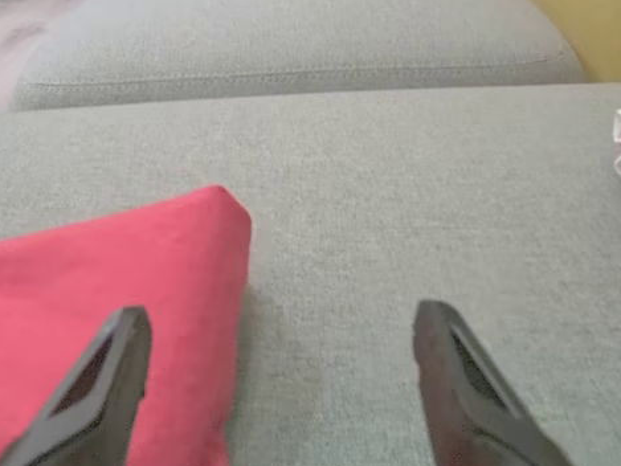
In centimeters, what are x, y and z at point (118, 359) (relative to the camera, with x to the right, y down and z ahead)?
(-2.8, 1.8, 9.1)

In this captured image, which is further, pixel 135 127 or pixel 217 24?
pixel 217 24

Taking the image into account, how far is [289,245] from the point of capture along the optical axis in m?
0.26

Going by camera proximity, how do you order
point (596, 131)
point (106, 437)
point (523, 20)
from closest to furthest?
point (106, 437) → point (596, 131) → point (523, 20)

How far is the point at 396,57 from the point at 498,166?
29.5 cm

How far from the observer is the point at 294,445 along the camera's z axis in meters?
0.18

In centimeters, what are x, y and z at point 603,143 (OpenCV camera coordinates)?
(14.6, -4.4, 33.8)

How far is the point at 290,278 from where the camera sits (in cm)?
23.9

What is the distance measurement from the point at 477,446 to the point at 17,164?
30.5cm

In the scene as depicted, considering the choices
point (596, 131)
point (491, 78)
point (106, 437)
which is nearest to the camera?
point (106, 437)

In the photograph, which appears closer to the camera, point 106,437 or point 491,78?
point 106,437

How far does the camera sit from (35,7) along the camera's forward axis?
2196mm

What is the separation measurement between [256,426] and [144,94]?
45.4 centimetres

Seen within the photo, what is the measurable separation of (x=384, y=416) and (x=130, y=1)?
63.2 centimetres

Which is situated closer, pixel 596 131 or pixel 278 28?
pixel 596 131

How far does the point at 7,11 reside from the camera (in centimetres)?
215.2

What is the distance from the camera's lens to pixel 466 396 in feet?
0.28

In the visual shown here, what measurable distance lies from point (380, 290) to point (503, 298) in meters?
0.04

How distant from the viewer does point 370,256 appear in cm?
25.0

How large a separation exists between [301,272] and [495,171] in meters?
0.12

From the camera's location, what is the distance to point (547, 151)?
32.8 centimetres

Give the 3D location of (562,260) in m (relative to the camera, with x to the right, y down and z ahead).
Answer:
(0.094, 0.010, 0.249)

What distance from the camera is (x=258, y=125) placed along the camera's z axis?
14.53 inches
